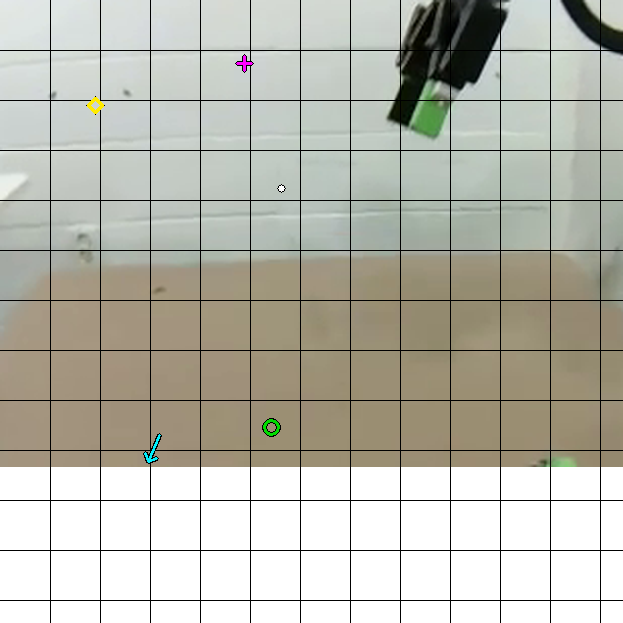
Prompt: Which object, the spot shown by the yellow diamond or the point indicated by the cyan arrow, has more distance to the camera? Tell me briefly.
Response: Farther: the spot shown by the yellow diamond

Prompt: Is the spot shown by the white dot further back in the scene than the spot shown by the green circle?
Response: yes

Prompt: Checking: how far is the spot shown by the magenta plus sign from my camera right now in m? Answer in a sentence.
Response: The spot shown by the magenta plus sign sits about 1.65 m away.

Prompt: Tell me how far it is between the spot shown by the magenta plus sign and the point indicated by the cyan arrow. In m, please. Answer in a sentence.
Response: That's roughly 1.31 m.

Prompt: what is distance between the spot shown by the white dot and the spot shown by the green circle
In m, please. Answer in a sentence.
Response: That's roughly 1.27 m.

